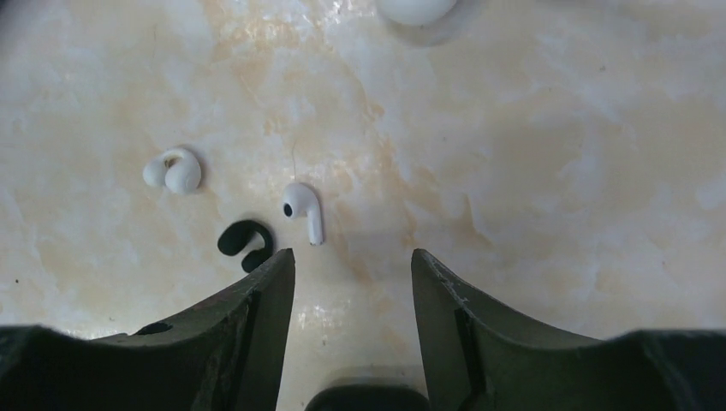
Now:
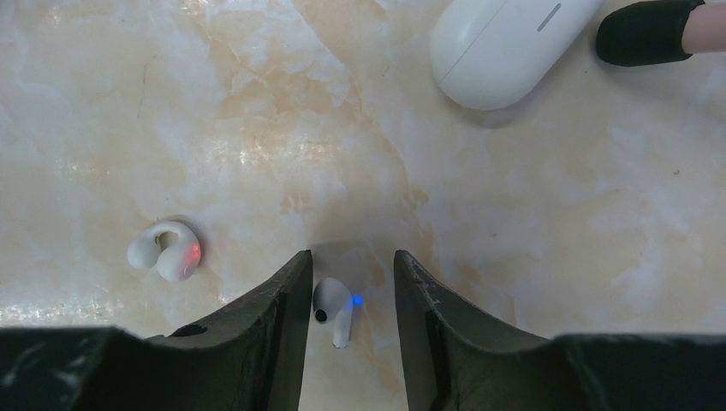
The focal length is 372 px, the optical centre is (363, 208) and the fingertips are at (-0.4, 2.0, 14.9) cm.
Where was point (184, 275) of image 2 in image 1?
[187, 188]
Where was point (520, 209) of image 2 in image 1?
[465, 113]
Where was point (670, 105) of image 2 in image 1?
[587, 9]
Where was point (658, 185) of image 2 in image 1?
[587, 82]
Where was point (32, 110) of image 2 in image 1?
[74, 70]
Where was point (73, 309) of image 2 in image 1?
[105, 232]
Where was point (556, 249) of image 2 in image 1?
[501, 147]
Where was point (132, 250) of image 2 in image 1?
[146, 170]
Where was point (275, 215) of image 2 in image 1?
[259, 137]
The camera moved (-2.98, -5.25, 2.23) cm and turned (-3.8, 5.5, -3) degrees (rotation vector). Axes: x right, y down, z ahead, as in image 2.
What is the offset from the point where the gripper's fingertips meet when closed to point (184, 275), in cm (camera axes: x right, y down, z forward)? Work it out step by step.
Match in image 1: (187, 188)
Lens distortion: small
Without the rotation = (187, 188) rotated by (3.8, -5.5, 3) degrees = (142, 151)
Disparity in y = 151 - 275 = -124 px
Pixels from centre = 151 - 208 = -57 px
Depth = (focal length * move down - pixels from centre * move ahead) / disparity = (372 * (-5.25) - (-57) * 2.23) / (-124) = (-1953 - (-127.11)) / (-124) = -1825.89 / (-124) = 14.7 cm
Right of the camera = (x - centre x) * depth / focal length = (184 - 363) * 14.7 / 372 = -7.1 cm
Down from the camera = (y - centre y) * depth / focal length = (275 - 208) * 14.7 / 372 = 2.6 cm
Offset = (right, down, depth) - fingertips = (-7.1, 2.6, 14.7) - (-0.4, 2.0, 14.9) = (-6.7, 0.6, -0.2) cm
Would closing now pinch that exact spot? no
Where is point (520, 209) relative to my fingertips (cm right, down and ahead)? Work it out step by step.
Match in image 1: (465, 113)
Lens distortion: small
Without the rotation = (465, 113) rotated by (3.8, -5.5, 3) degrees = (434, 93)
Disparity in y = 93 - 209 = -116 px
Pixels from centre = 93 - 208 = -115 px
Depth = (focal length * move down - pixels from centre * move ahead) / disparity = (372 * (-5.25) - (-115) * 2.23) / (-116) = (-1953 - (-256.45)) / (-116) = -1696.55 / (-116) = 14.6 cm
Right of the camera = (x - centre x) * depth / focal length = (520 - 363) * 14.6 / 372 = 6.2 cm
Down from the camera = (y - centre y) * depth / focal length = (209 - 208) * 14.6 / 372 = 0.0 cm
Offset = (right, down, depth) - fingertips = (6.2, 0.0, 14.6) - (-0.4, 2.0, 14.9) = (6.6, -2.0, -0.3) cm
Would closing now pinch that exact spot? no
